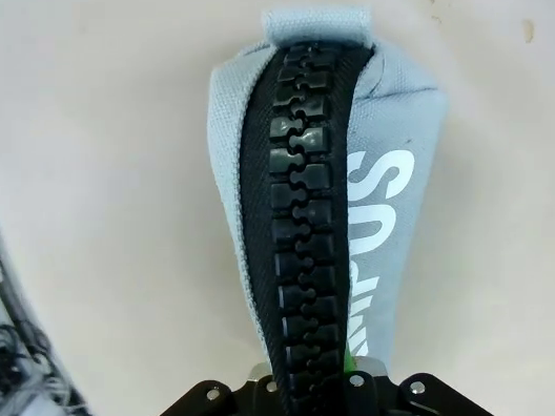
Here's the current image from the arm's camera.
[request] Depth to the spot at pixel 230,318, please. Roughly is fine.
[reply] about 24cm
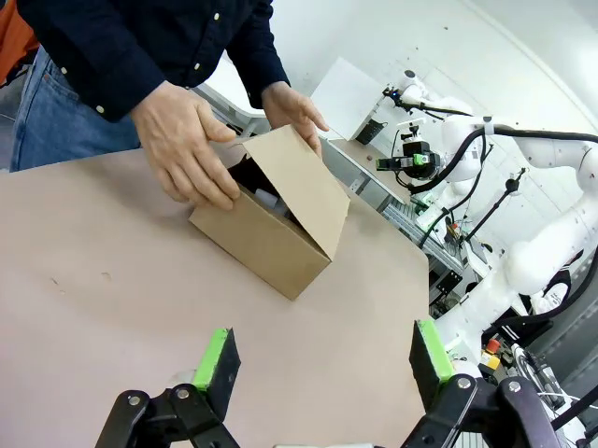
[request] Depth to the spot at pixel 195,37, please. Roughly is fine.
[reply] about 50cm
